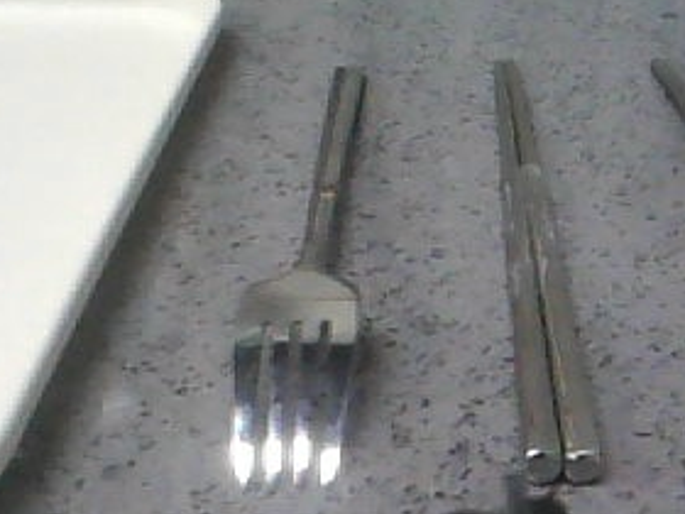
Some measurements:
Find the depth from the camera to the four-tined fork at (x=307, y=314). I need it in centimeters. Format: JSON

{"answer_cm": 23.6}

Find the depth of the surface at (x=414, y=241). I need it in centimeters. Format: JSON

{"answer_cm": 28.5}

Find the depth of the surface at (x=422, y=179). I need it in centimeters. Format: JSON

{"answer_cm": 31.1}

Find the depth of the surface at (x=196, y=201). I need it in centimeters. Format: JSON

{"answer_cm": 30.6}

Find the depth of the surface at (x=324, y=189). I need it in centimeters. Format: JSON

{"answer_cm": 29.8}

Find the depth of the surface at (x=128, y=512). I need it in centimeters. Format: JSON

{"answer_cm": 21.2}

